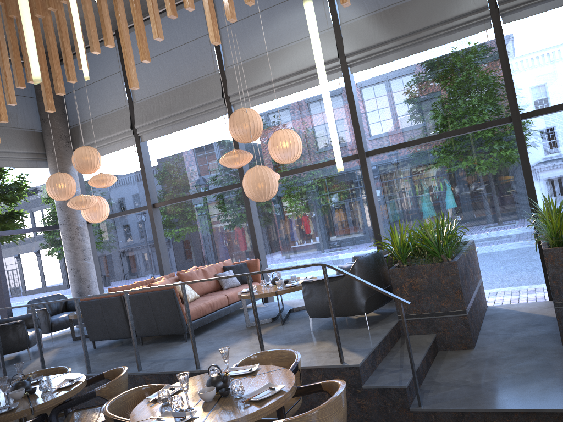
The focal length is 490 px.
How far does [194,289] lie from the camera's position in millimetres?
7171

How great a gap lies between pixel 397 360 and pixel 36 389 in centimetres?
320

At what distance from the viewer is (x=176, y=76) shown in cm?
856

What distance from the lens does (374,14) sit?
6.92 metres

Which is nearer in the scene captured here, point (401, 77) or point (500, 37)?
point (500, 37)

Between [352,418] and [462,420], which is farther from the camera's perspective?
[352,418]

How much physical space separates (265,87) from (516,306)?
188 inches

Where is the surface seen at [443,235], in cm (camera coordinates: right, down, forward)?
(173, 26, 520)

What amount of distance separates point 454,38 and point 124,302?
5.60m

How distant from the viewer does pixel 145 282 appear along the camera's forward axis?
22.9 ft

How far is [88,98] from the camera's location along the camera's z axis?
955cm

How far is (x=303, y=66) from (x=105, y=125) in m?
4.24

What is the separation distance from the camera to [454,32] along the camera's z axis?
648cm

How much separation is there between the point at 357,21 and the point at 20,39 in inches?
178

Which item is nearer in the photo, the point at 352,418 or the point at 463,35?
the point at 352,418

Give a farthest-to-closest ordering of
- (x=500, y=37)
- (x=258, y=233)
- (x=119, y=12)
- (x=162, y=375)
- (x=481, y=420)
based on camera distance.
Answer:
1. (x=258, y=233)
2. (x=500, y=37)
3. (x=119, y=12)
4. (x=162, y=375)
5. (x=481, y=420)

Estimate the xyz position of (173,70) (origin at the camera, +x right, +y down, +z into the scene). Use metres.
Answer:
(-1.90, -2.48, 8.58)

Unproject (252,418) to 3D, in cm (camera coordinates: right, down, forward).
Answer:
(-17, 118, 277)

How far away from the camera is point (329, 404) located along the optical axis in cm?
271

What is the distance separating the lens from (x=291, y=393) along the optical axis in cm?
305

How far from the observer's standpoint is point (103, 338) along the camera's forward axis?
6692 millimetres

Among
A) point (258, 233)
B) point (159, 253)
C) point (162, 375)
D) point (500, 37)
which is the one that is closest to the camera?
point (162, 375)

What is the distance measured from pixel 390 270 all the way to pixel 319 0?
14.3 feet
